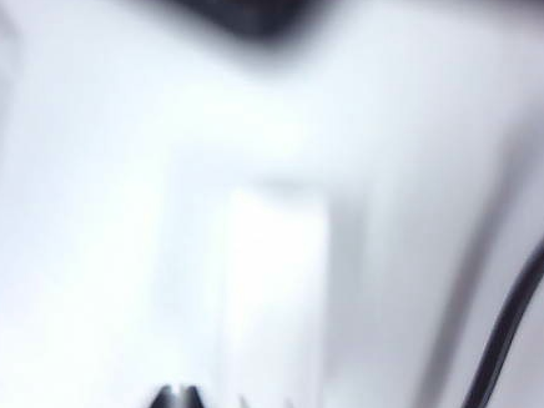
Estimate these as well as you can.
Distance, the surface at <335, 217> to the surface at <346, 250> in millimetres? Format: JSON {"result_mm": 12}
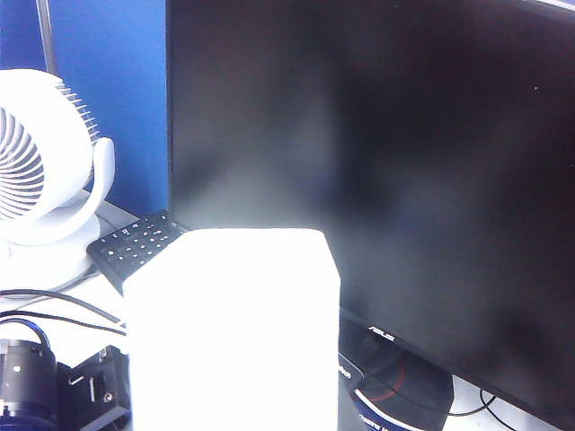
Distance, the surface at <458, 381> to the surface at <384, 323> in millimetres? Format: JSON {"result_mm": 237}
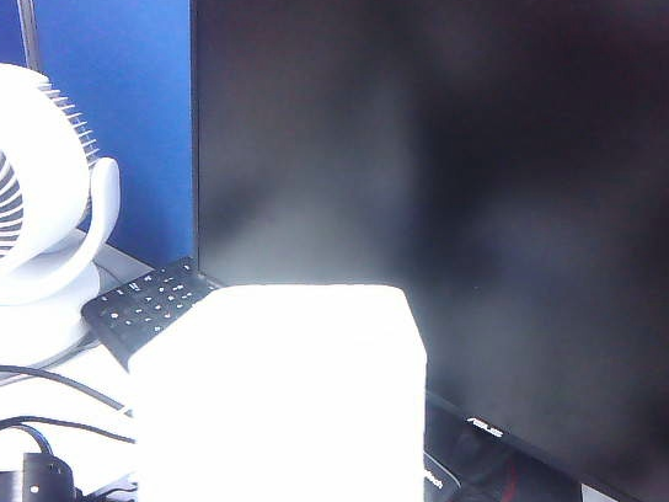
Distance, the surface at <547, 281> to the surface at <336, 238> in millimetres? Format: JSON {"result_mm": 163}
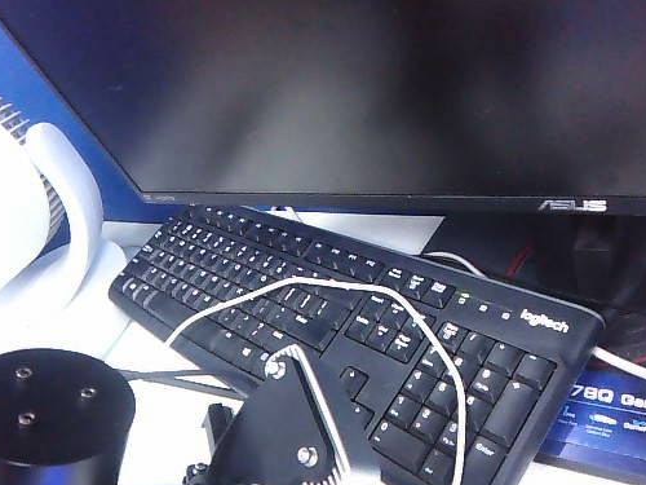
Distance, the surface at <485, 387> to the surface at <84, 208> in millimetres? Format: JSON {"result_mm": 433}
